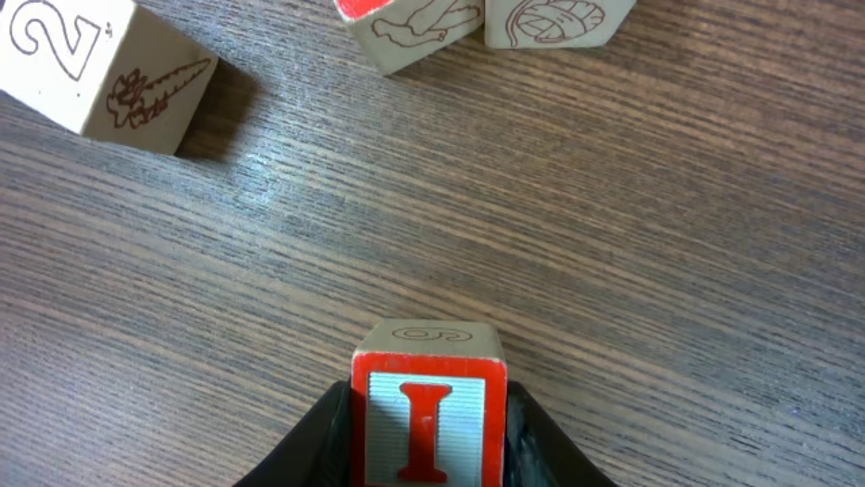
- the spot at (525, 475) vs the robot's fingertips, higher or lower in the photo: lower
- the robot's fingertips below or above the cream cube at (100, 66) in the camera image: below
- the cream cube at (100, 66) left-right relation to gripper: left
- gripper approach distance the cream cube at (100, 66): 23 mm
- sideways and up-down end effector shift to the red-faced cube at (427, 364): 0 mm right and 16 mm up
